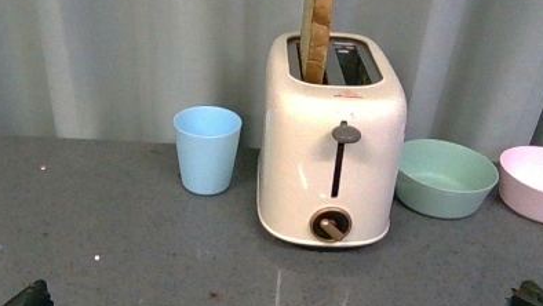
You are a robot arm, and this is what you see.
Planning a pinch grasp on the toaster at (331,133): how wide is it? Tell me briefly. The toaster at (331,133) has a width of 12.7 centimetres.
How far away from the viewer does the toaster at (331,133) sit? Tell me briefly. Looking through the camera, the toaster at (331,133) is about 48.1 centimetres away.
